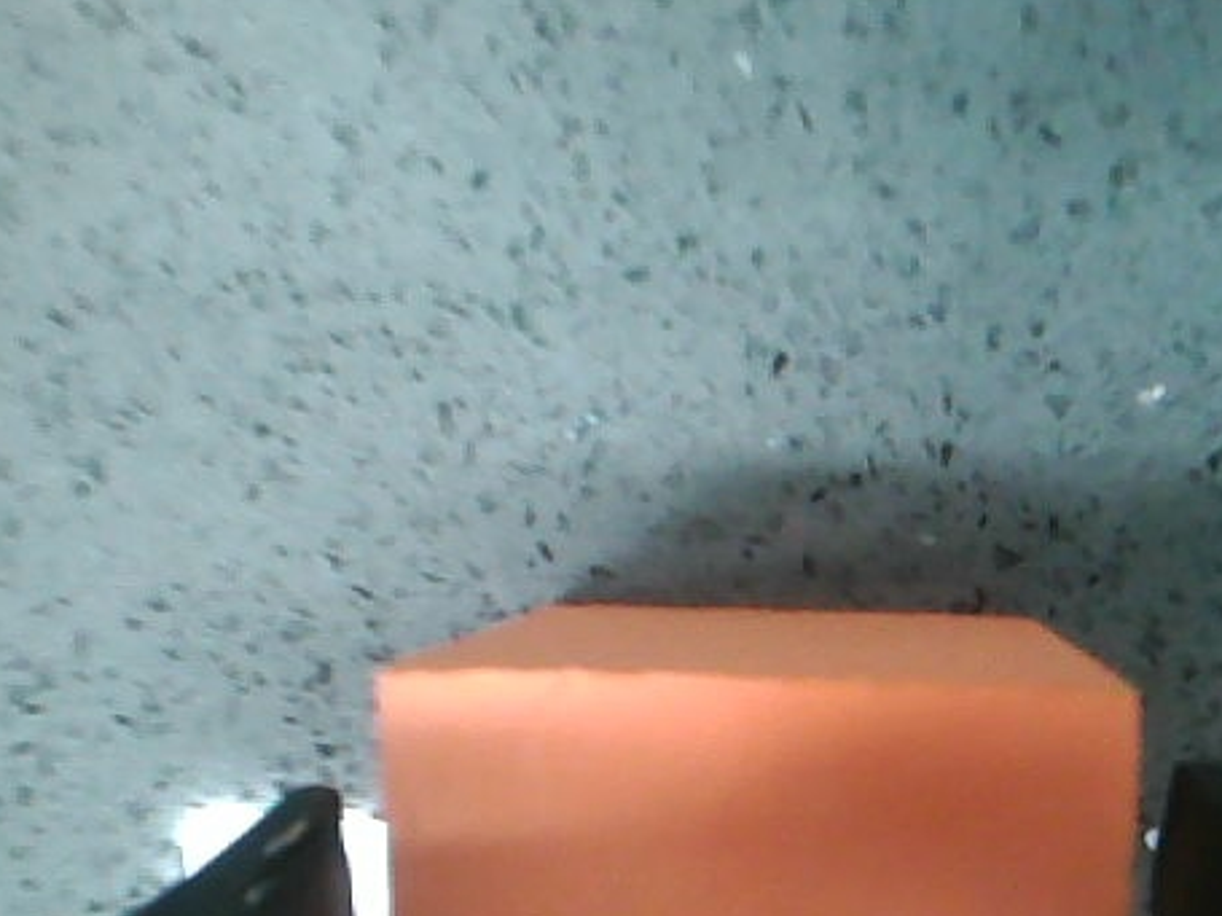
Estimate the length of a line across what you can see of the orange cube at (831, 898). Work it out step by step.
Physical size ≈ 5.6 cm
Edges: (396, 898), (1129, 898)
Apparent size = 1129 − 396 = 733 px
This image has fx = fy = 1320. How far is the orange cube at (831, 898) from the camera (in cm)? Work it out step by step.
Depth = focal length × physical size / apparent size = 1320 × 5.6 / 733 = 10.1 cm
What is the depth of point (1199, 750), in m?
0.16
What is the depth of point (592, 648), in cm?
11.8
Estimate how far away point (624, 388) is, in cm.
16.2
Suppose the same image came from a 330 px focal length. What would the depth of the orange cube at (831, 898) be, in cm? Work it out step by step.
Depth = focal length × physical size / apparent size = 330 × 5.6 / 733 = 2.5 cm
